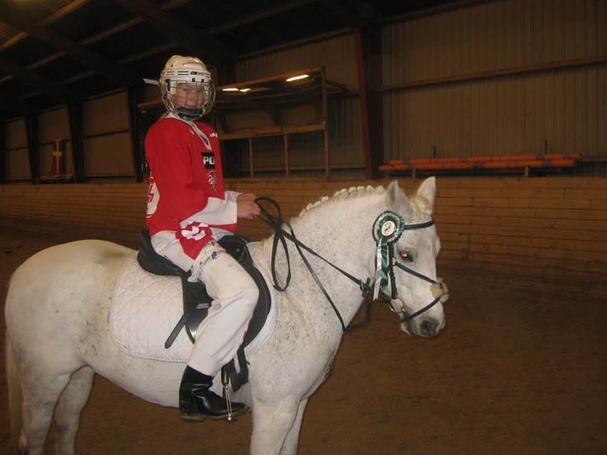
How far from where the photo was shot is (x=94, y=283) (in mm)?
2693

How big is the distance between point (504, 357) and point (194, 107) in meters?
4.23

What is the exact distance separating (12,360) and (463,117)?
10052 mm

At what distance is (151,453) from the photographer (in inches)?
137

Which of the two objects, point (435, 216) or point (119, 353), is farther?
point (435, 216)

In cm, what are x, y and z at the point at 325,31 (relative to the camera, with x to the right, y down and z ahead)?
(61, -535, 1279)

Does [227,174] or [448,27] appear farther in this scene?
[227,174]

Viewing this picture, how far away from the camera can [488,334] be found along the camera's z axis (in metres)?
5.75

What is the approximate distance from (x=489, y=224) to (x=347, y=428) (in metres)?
5.07

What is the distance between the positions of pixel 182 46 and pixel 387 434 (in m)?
13.5

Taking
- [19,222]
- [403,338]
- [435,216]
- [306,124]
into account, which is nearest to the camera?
[403,338]

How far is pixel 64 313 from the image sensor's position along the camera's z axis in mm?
2666

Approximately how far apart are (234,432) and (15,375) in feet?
5.44

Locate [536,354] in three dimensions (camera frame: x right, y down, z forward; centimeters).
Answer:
(252, 138, 507)

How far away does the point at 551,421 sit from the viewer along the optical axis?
3755 millimetres

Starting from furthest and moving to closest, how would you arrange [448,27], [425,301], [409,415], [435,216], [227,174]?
[227,174] → [448,27] → [435,216] → [409,415] → [425,301]

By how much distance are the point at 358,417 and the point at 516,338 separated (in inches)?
103

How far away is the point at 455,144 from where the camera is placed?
10.8 meters

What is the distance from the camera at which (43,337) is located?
2688mm

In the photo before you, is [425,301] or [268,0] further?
[268,0]

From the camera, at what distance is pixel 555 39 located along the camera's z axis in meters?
9.32

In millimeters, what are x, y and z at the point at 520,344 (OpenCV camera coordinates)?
(2487, 1342, 5378)

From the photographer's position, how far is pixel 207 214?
8.13 ft
